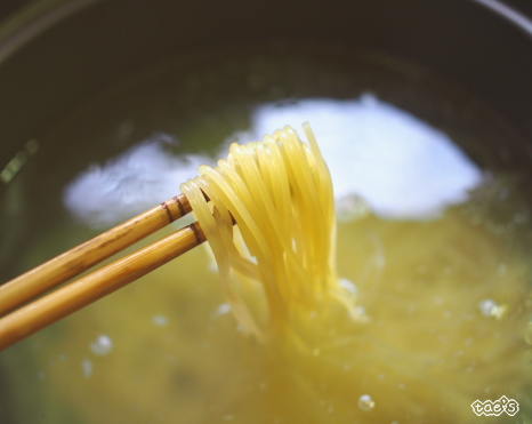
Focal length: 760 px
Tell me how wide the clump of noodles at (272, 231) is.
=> 0.04 metres
